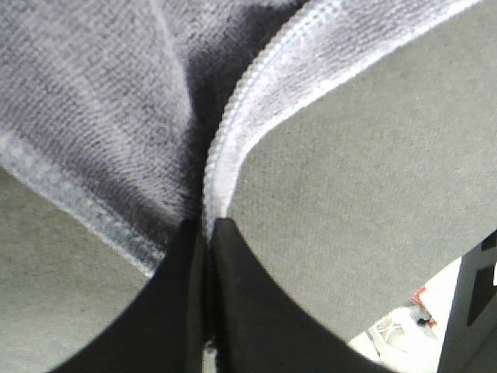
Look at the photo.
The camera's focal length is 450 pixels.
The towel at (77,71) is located 6 centimeters from the end effector's fingertips.
